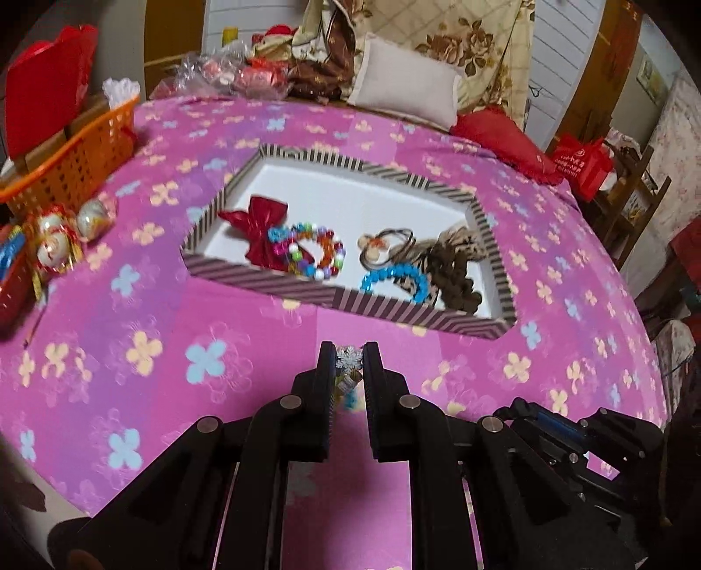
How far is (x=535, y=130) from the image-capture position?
970 mm

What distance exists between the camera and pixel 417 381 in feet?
0.71

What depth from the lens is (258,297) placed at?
23.8 centimetres

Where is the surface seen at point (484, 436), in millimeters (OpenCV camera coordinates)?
(39, 42, 61)

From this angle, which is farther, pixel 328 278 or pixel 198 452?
pixel 328 278

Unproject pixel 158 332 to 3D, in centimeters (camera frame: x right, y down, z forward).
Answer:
(-16.6, 4.0, 19.4)

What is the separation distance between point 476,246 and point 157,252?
1.236ft

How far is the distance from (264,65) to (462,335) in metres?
0.98

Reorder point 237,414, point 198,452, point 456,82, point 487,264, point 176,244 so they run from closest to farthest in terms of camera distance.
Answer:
point 198,452, point 237,414, point 176,244, point 487,264, point 456,82

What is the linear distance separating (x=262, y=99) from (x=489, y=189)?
2.210ft

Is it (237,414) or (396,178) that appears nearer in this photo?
(237,414)

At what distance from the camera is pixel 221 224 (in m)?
0.28

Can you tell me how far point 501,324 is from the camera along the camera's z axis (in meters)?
0.23

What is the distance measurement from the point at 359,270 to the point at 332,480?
0.20m

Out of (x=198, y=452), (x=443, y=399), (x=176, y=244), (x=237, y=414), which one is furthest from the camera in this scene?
(x=176, y=244)

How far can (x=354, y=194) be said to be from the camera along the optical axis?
0.35 meters

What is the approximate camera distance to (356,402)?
0.20 metres

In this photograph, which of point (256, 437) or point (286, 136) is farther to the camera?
point (286, 136)

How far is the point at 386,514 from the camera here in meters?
0.14

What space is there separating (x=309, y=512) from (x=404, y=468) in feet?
0.26

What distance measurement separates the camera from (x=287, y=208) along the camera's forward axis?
0.946 ft

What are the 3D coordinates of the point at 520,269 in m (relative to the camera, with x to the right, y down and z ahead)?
(0.261, -0.027, 0.347)

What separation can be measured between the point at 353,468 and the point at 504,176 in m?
0.73
